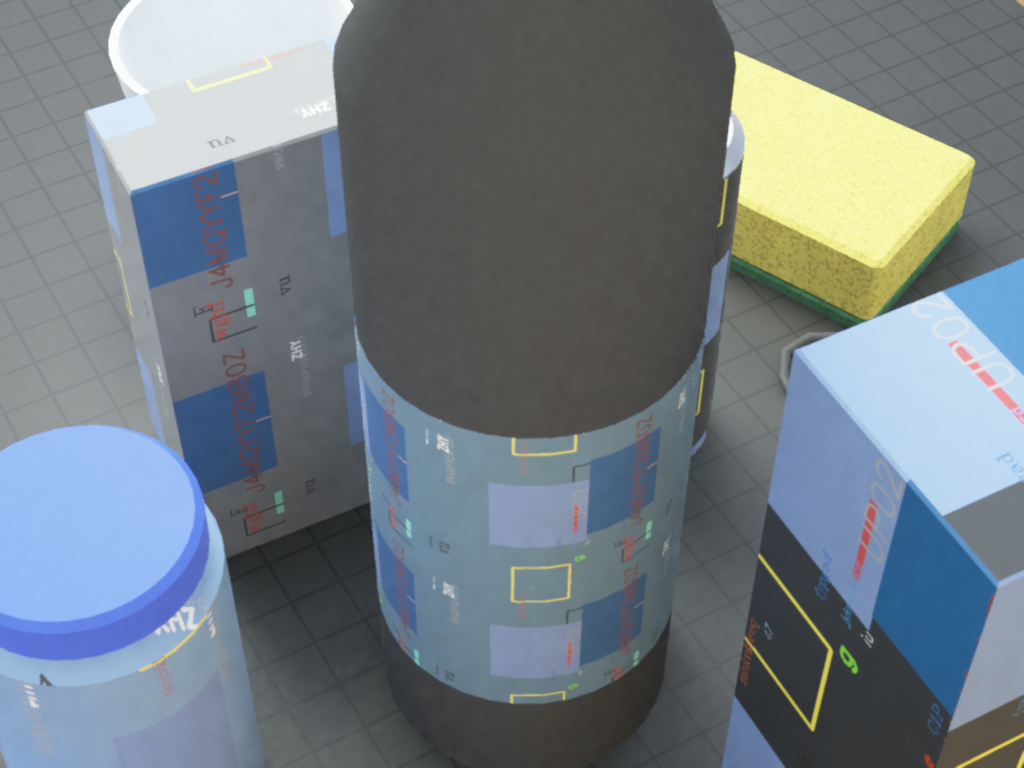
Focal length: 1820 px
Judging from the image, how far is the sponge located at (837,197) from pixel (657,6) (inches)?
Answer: Approx. 12.0 in.
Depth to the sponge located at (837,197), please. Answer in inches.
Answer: Approx. 25.9 in.
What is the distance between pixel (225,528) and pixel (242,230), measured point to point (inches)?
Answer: Approx. 4.9 in.
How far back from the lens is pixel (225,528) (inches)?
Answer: Approx. 22.9 in.
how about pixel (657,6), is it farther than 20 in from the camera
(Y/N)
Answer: N.
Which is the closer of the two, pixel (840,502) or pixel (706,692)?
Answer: Pixel (840,502).
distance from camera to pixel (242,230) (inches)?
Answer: Approx. 19.6 in.
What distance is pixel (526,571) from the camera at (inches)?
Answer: Approx. 18.3 in.
